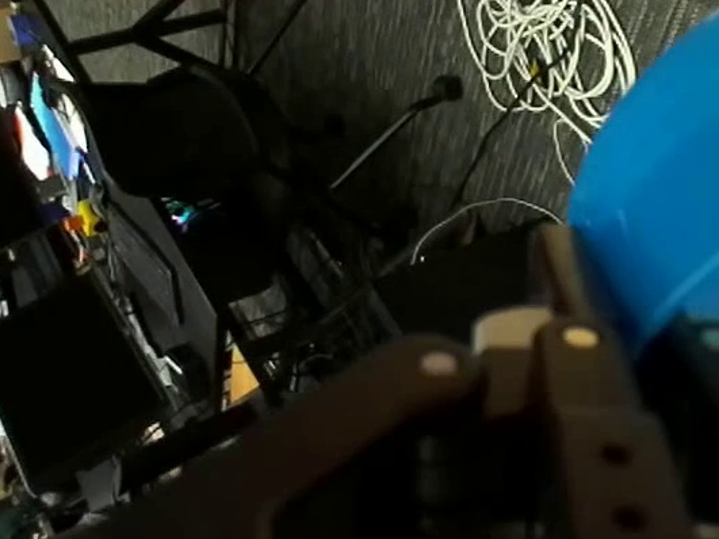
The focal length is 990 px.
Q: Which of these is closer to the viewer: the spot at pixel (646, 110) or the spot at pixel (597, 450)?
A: When the spot at pixel (646, 110) and the spot at pixel (597, 450) are compared by distance to the camera, the closer is the spot at pixel (597, 450).
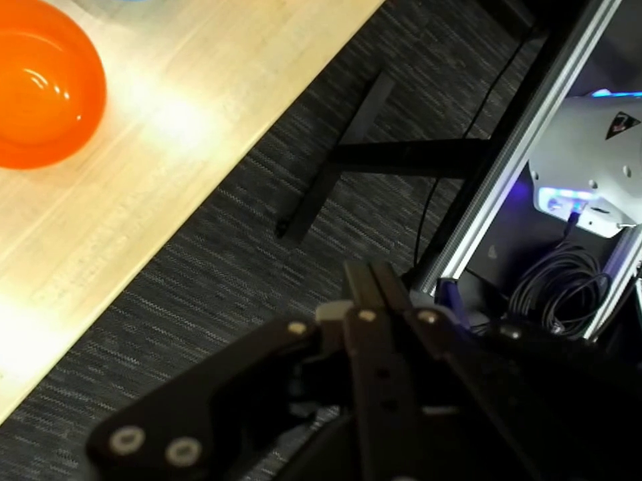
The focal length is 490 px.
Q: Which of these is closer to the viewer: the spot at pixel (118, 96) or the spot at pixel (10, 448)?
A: When the spot at pixel (118, 96) and the spot at pixel (10, 448) are compared by distance to the camera, the closer is the spot at pixel (118, 96).
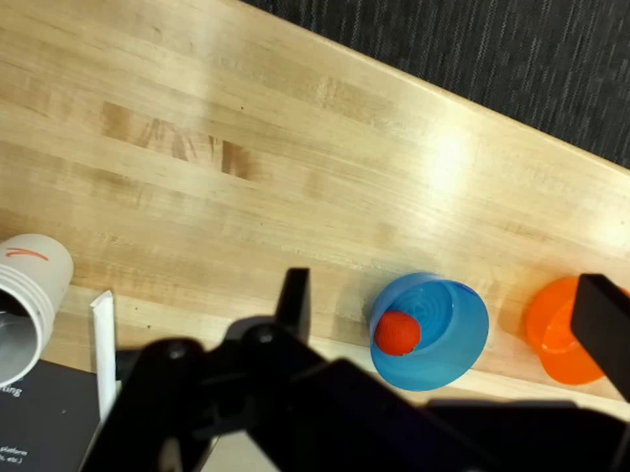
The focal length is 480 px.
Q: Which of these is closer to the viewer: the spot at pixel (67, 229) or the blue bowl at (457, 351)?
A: When the spot at pixel (67, 229) and the blue bowl at (457, 351) are compared by distance to the camera, the closer is the spot at pixel (67, 229).
